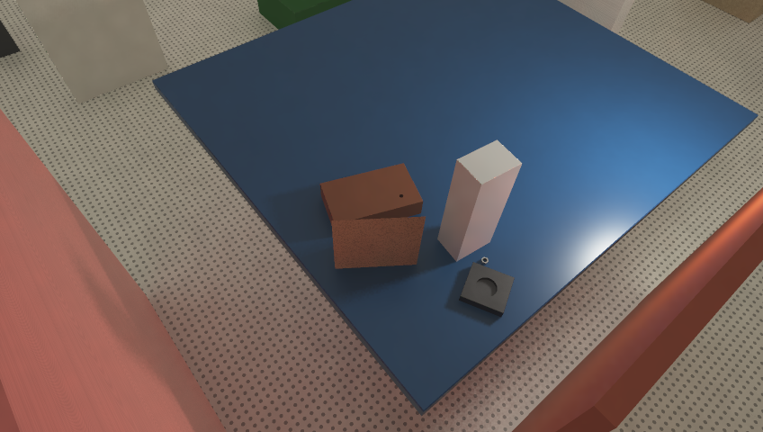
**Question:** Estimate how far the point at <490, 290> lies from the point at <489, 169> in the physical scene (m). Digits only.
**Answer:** 0.25

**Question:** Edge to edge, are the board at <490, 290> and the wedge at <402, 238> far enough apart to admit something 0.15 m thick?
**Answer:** No

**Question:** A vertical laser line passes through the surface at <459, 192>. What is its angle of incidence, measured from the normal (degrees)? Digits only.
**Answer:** 90

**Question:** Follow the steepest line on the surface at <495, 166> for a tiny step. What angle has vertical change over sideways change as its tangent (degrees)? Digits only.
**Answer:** 0

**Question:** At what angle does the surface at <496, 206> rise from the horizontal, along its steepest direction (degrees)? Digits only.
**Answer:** 90

